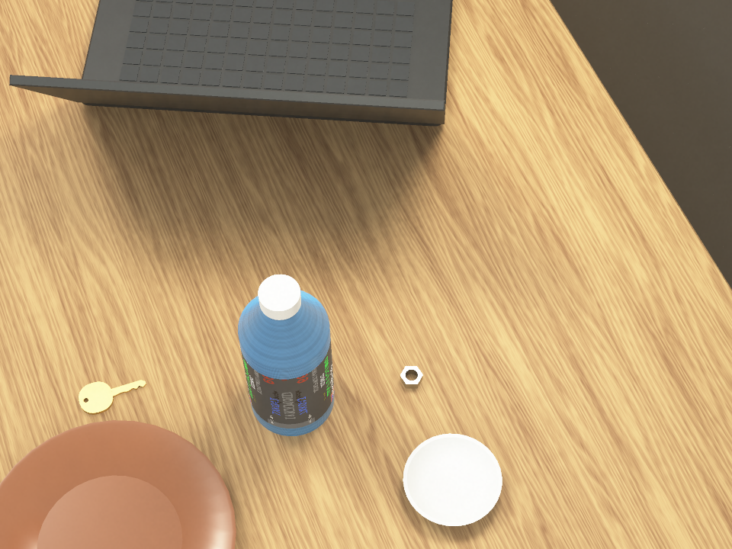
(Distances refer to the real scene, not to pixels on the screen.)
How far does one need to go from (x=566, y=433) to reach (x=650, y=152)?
0.532 m

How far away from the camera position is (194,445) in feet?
3.690

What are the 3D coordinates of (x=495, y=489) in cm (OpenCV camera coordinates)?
(10.0, 16.5, 110.7)

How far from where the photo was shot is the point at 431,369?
117.4 cm

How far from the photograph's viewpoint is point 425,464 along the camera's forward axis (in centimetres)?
112.6

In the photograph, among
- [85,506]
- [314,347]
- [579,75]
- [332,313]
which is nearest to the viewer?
[314,347]

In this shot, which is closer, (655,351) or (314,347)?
(314,347)

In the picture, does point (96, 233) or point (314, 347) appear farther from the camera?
point (96, 233)

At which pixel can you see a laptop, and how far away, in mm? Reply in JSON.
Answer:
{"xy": [267, 59], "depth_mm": 1322}

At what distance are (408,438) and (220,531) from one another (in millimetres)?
166

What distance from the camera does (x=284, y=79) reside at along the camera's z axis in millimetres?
1310

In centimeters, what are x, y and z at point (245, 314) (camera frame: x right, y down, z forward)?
(-8.9, 2.9, 105.5)

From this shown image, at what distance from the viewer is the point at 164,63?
1.320 m

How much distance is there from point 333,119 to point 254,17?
0.135 meters

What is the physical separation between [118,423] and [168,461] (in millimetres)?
51

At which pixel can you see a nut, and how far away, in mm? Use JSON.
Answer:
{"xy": [411, 371], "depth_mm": 1168}

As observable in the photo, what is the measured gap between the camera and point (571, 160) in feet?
4.188

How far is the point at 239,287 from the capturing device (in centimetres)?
121.5

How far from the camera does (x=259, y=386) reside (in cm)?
108.2
